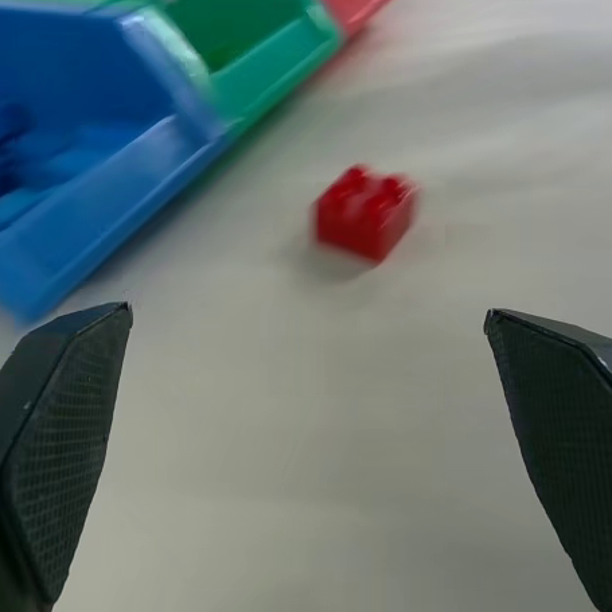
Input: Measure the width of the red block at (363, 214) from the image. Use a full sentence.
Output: The physical width of the red block at (363, 214) comes out to 0.038 meters.
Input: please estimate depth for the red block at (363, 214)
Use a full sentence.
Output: Along the camera's viewing axis, the red block at (363, 214) is 0.205 meters out.
